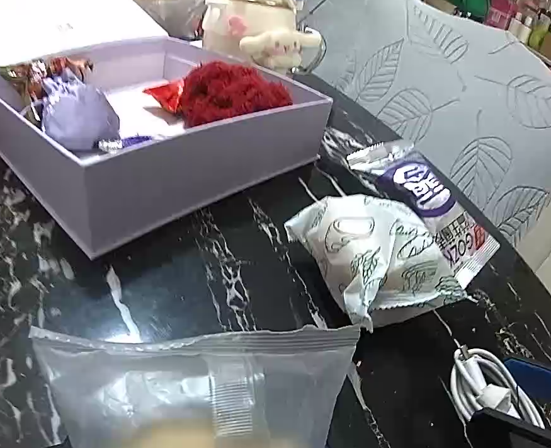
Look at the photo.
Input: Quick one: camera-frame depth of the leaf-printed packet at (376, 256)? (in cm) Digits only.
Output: 17.7
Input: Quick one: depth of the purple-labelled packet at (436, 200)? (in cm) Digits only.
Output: 25.7
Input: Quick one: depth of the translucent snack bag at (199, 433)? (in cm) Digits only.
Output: 7.4
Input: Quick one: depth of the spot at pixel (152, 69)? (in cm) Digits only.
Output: 40.8
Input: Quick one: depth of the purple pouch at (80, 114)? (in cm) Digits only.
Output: 25.4
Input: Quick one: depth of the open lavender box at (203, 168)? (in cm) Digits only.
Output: 23.0
